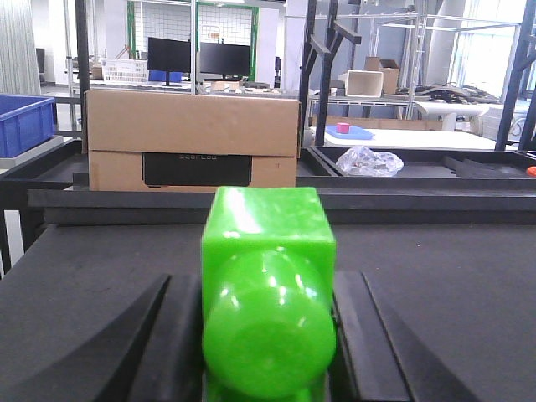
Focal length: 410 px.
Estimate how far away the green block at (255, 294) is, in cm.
9.1
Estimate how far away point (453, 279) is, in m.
0.742
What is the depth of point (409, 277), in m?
0.741
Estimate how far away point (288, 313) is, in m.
0.083
